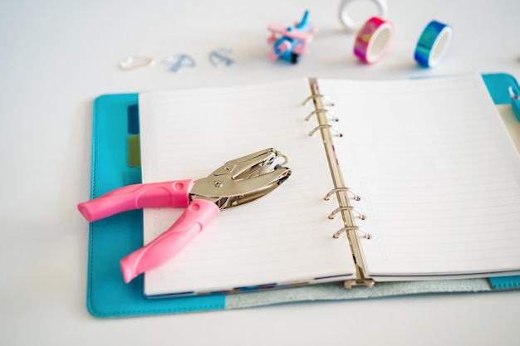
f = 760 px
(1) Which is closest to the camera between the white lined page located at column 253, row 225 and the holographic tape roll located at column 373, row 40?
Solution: The white lined page.
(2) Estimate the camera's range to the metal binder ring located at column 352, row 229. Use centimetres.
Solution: About 53.2 cm.
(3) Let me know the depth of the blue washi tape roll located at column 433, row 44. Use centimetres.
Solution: About 65.2 cm.
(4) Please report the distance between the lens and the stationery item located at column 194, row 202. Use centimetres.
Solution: About 53.5 cm.
